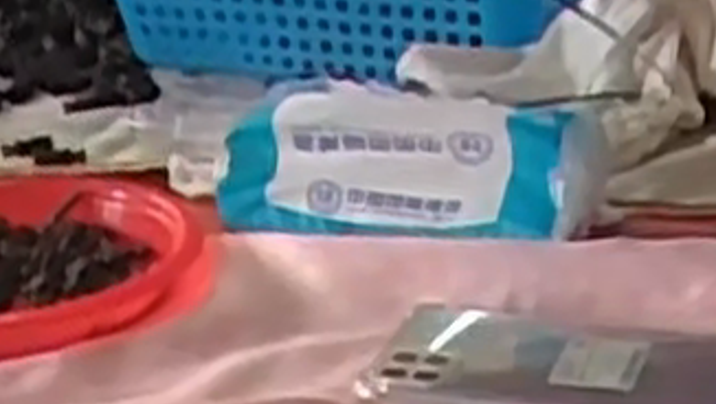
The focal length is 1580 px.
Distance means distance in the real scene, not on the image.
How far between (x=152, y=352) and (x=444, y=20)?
38.2cm

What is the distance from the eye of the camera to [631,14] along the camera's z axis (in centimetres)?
86.4

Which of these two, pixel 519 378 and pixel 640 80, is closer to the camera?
pixel 519 378

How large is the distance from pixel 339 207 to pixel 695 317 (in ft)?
0.57

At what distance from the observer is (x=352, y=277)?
658 mm

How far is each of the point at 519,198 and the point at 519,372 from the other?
0.461ft

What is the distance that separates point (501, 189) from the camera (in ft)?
2.29

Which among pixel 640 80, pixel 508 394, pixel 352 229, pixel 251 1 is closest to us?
pixel 508 394

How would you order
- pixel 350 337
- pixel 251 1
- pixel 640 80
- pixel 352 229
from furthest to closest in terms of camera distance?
pixel 251 1 → pixel 640 80 → pixel 352 229 → pixel 350 337

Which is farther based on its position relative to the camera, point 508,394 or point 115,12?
point 115,12

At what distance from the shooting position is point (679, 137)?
0.86 meters

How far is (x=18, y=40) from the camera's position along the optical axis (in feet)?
3.59

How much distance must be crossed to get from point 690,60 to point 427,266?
0.26m

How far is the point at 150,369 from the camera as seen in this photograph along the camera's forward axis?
608 mm

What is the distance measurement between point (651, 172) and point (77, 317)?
305 mm

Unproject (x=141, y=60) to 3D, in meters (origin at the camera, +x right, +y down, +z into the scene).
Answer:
(-0.139, -0.091, 1.040)

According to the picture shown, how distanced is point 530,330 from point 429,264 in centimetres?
7.6

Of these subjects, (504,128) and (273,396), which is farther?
(504,128)

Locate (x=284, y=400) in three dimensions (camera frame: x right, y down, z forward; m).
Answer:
(-0.026, 0.071, 0.567)

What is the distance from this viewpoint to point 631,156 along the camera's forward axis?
81.3 cm

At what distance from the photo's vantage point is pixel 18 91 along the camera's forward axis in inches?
41.30

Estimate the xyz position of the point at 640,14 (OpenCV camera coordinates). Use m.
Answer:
(0.154, -0.103, 0.861)

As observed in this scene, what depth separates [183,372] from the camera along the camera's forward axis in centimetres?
60.2
